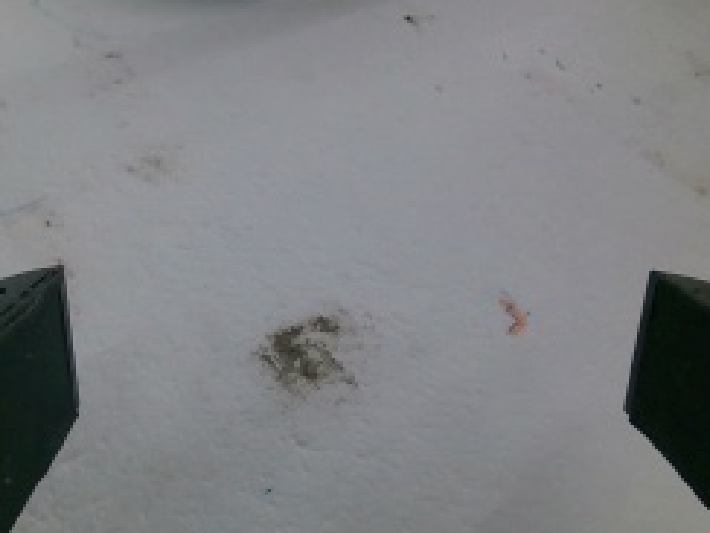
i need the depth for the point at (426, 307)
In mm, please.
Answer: Its depth is about 167 mm.
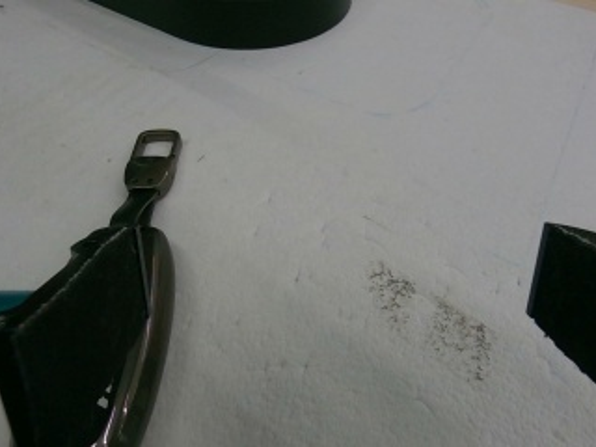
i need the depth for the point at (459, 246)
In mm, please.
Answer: Its depth is about 168 mm.
